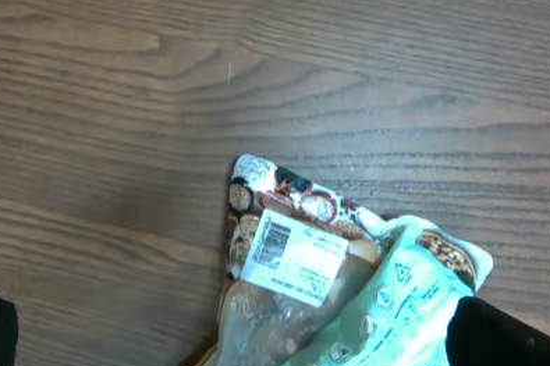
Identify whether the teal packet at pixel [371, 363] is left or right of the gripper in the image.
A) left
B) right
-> B
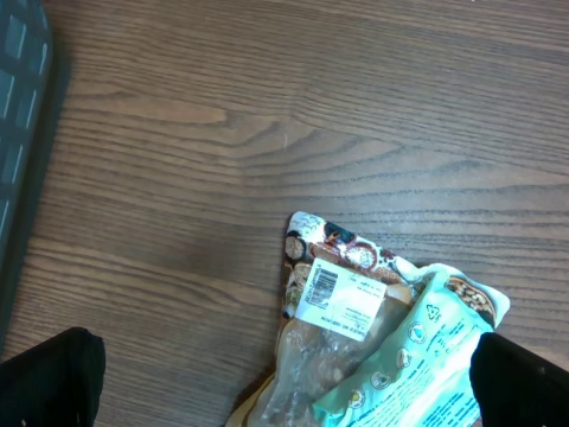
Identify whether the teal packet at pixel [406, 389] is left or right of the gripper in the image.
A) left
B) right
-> B
